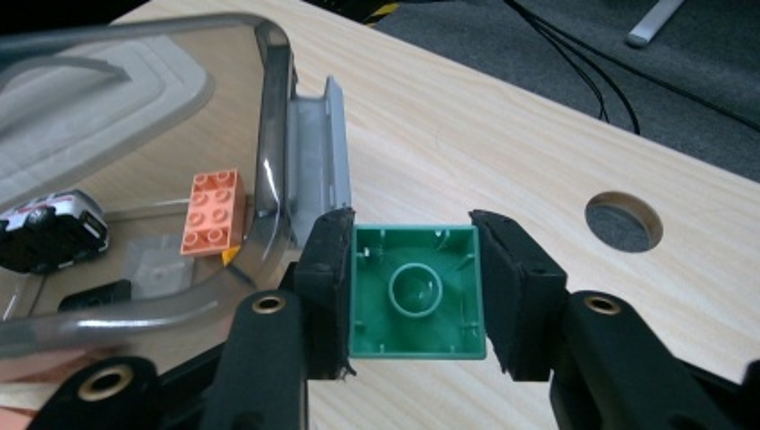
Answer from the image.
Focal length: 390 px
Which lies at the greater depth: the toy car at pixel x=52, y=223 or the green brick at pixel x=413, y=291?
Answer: The toy car is farther.
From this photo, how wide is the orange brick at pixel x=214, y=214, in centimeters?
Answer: Around 3.6cm across.
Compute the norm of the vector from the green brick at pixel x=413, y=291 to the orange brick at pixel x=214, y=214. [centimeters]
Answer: I get 20.1cm.
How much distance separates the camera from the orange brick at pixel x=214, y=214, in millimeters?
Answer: That's 257mm.
